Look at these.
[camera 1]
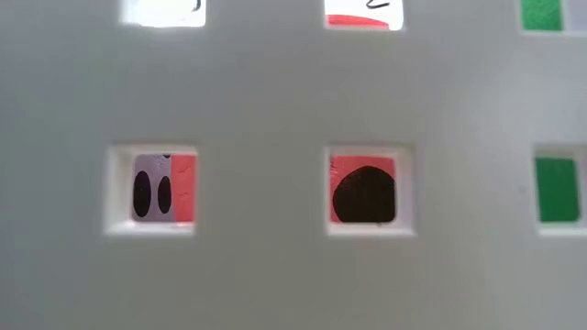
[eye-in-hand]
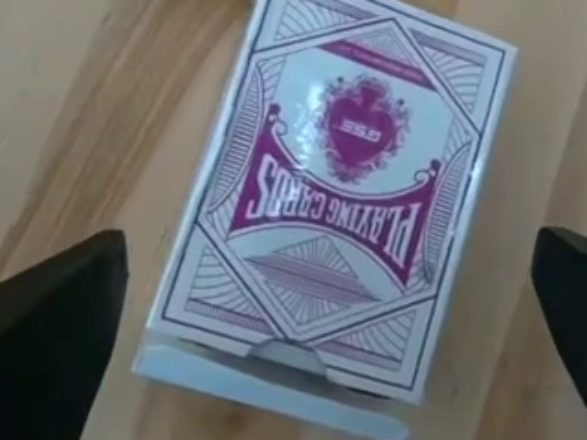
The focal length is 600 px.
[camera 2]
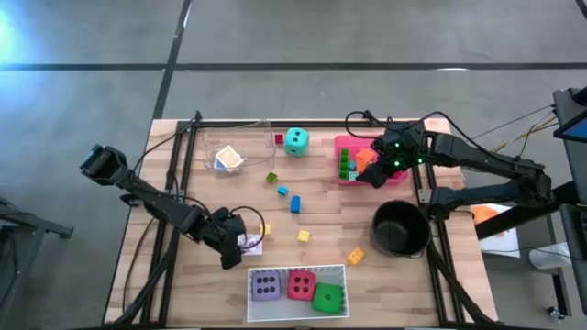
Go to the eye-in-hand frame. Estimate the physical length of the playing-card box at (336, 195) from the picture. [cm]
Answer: 9.7 centimeters
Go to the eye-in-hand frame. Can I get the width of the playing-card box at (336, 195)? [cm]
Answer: 6.4 centimeters
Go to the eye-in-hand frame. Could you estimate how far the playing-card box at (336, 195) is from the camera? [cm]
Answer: 13.6 centimeters
